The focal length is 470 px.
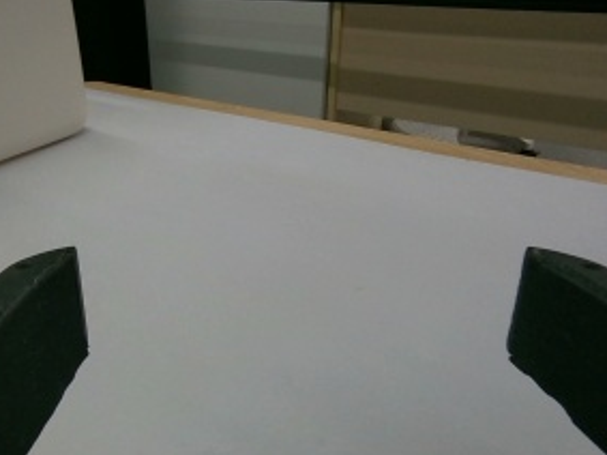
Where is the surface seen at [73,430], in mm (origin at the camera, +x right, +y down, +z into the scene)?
(-87, 77, 167)

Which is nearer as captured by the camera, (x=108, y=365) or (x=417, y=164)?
(x=108, y=365)

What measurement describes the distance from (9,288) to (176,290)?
177 mm

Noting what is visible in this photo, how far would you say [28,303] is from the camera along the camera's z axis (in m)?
0.07

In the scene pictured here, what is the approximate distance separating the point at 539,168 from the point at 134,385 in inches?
16.58

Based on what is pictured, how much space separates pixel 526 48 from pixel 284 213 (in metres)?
1.21

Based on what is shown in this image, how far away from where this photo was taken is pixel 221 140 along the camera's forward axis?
44.9 cm

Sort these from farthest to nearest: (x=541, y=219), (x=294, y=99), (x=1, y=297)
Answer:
1. (x=294, y=99)
2. (x=541, y=219)
3. (x=1, y=297)

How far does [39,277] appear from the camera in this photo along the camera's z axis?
7.4cm

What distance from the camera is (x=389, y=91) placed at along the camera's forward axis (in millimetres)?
1497

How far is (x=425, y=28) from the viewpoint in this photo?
4.491ft

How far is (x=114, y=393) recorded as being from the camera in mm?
183

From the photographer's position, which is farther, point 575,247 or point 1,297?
point 575,247

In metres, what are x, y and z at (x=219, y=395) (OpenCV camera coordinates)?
(-0.034, 0.069, 0.186)

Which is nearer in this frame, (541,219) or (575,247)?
(575,247)

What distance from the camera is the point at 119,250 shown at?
0.28 meters

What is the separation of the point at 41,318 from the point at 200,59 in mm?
1786

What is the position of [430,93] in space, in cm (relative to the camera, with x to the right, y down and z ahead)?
(37.2, -39.9, 144.3)

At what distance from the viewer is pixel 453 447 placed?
17.3 centimetres

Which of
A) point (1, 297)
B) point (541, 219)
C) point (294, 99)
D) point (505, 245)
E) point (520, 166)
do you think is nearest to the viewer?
point (1, 297)

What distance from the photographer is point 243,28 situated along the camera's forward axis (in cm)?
157.5

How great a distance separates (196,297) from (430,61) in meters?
1.34

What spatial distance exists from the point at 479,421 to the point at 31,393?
0.544 ft
